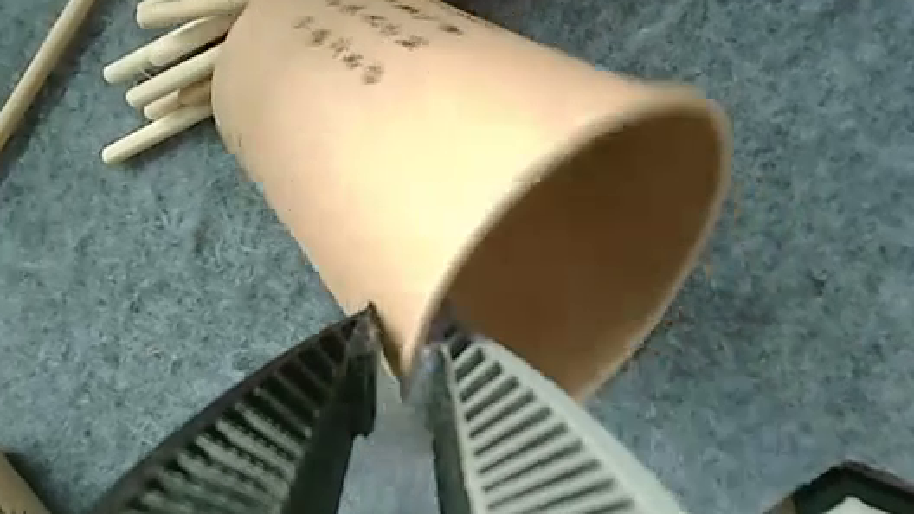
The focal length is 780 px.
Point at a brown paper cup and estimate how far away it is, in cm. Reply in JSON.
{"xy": [454, 158], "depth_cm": 11.6}
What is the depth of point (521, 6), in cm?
18.8
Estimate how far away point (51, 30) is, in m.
0.230
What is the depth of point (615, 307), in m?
0.166
